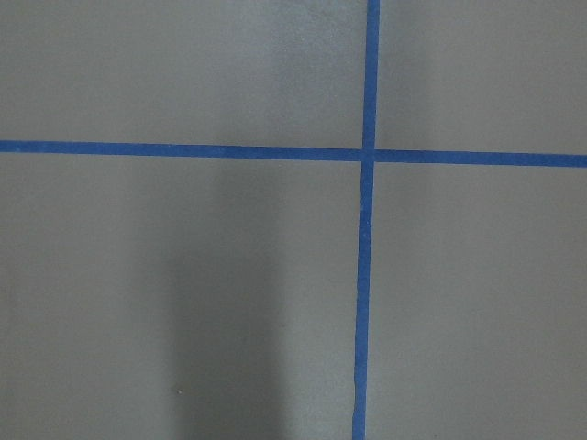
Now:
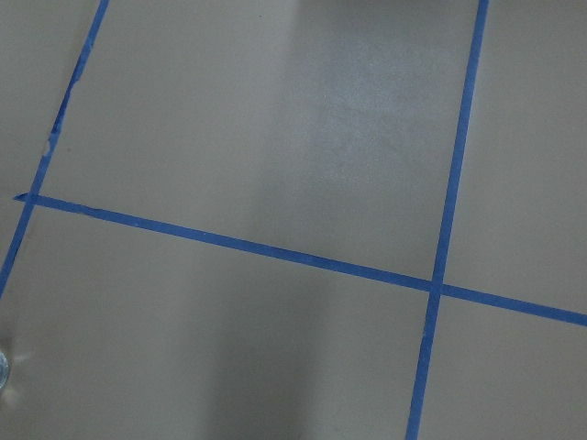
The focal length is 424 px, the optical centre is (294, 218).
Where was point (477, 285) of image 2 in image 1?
[413, 144]
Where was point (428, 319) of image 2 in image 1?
[364, 191]
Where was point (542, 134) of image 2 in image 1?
out of view
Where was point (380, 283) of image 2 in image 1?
[306, 162]
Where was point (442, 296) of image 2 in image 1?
[375, 163]
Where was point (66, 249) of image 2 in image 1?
out of view
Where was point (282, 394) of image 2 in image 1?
[221, 299]
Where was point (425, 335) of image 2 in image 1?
[363, 208]
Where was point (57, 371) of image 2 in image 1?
out of view
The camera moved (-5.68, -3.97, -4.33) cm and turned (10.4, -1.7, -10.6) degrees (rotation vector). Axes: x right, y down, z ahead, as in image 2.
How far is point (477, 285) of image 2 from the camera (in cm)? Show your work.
Match in image 1: (413, 144)
Lens distortion: small
With the camera's turn undone = (413, 144) rotated by (-10.4, 1.7, 10.6) degrees = (430, 245)
Shift in x = 430 − 477 = -47 px
Pixels from centre = 430 − 294 = 136 px
Depth = (focal length × move right − pixels from centre × move ahead) / shift = (424 × (-5.68) − 136 × (-4.33)) / (-47) = (-2408.32 − (-588.88)) / (-47) = -1819.44 / (-47) = 38.7 cm
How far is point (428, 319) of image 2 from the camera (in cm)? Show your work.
Match in image 1: (364, 191)
Lens distortion: small
With the camera's turn undone = (364, 191) rotated by (-10.4, 1.7, 10.6) degrees = (374, 283)
Shift in x = 374 − 428 = -54 px
Pixels from centre = 374 − 294 = 80 px
Depth = (focal length × move right − pixels from centre × move ahead) / shift = (424 × (-5.68) − 80 × (-4.33)) / (-54) = (-2408.32 − (-346.4)) / (-54) = -2061.92 / (-54) = 38.2 cm
